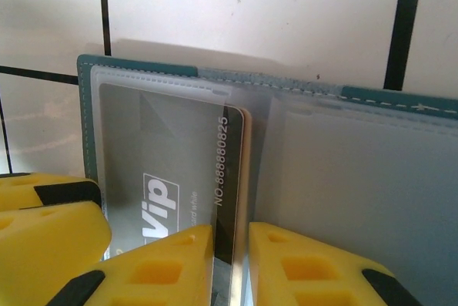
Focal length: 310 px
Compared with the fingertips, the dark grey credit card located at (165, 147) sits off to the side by 2 cm to the left.
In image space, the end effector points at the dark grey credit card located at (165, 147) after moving up.
